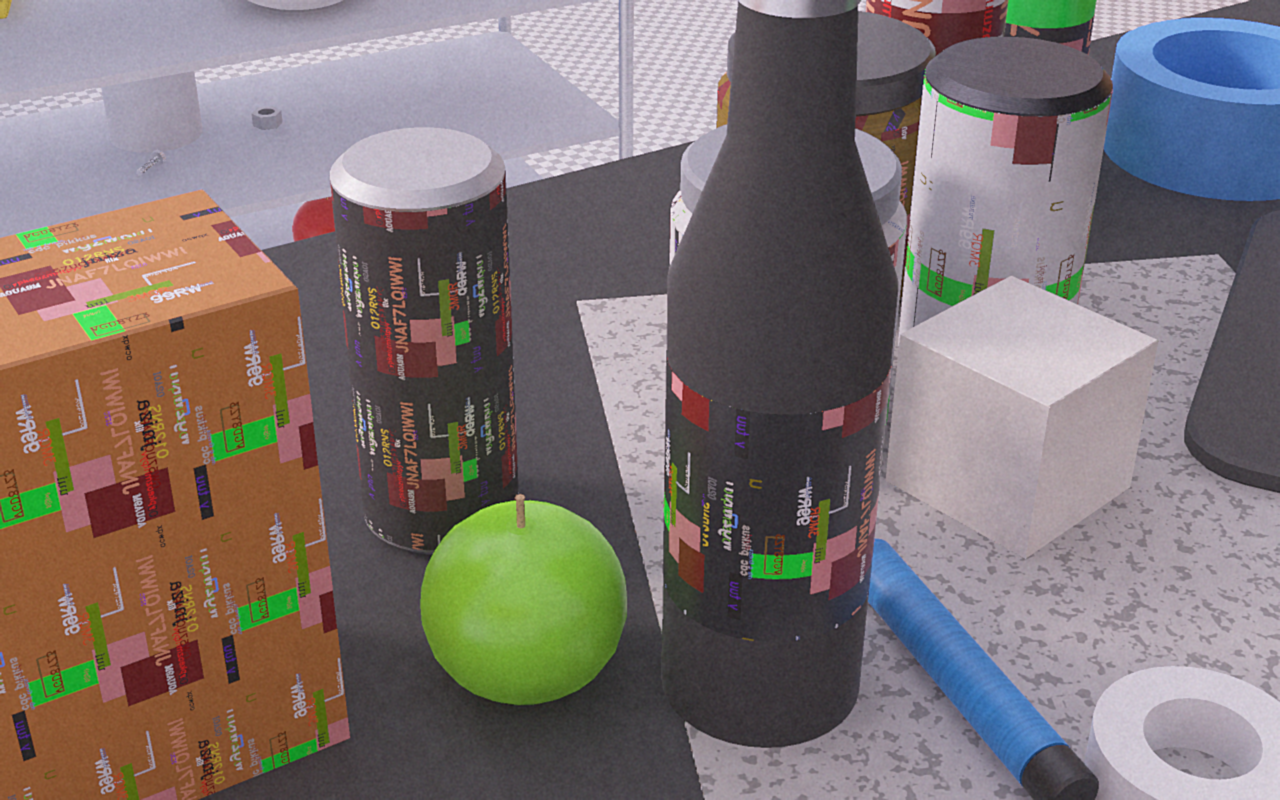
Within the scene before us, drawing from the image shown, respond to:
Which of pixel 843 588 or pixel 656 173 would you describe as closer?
pixel 843 588

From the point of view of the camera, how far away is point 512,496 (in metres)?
0.58

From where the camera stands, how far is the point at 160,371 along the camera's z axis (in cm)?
41.4

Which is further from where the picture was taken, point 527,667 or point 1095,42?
point 1095,42

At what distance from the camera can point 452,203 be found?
50.8 cm

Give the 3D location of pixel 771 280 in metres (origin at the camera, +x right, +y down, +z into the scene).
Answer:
(0.032, -0.029, 0.424)

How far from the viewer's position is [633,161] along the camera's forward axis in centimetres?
83.9

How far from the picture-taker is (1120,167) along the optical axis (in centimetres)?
83.6

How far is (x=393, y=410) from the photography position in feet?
1.79

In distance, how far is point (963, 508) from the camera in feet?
1.93

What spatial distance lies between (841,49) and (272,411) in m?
0.17

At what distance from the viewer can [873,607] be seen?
546 mm

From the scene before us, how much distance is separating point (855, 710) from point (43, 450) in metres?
0.24

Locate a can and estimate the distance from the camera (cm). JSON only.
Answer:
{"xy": [427, 329], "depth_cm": 52.7}

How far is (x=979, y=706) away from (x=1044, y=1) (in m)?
0.39

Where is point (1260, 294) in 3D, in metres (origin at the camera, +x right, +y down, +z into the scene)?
(0.253, -0.043, 0.708)

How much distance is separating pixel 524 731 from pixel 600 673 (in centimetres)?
3.3

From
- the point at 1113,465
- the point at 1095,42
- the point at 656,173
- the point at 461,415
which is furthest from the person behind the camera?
the point at 1095,42
